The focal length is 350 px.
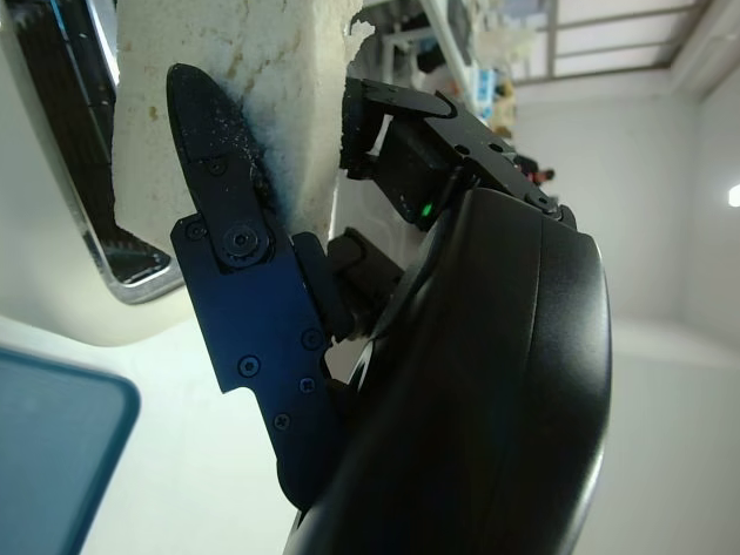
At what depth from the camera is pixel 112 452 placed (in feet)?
1.036

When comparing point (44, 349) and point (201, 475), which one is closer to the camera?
point (44, 349)

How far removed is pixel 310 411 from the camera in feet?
0.223

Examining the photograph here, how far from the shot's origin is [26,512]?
0.255 m

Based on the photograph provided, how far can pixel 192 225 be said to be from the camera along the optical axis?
0.235 ft

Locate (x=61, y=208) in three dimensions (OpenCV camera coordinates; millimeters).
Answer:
(-126, -28, 138)

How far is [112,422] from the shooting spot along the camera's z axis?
0.313 m

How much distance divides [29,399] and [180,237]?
29.9 cm

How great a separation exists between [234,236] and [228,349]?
0.022m

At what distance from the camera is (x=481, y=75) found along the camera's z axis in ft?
5.392

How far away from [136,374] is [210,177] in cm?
34.0

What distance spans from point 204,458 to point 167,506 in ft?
0.190

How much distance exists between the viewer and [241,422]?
1.556ft

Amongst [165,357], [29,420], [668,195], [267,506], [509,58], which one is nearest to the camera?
[29,420]

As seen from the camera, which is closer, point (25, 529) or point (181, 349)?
point (25, 529)

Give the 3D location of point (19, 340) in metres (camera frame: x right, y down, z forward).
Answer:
(-0.252, 0.046, 0.241)

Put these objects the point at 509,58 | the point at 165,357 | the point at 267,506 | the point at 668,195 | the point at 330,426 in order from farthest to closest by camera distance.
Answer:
the point at 668,195
the point at 509,58
the point at 267,506
the point at 165,357
the point at 330,426

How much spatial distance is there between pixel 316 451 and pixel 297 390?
1.2cm

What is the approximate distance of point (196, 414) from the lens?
402 millimetres

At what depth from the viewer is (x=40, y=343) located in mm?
255

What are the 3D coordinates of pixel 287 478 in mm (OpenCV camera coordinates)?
(-16, 38, 66)

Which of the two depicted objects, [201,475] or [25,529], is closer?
[25,529]

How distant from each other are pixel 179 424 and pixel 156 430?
0.027 metres
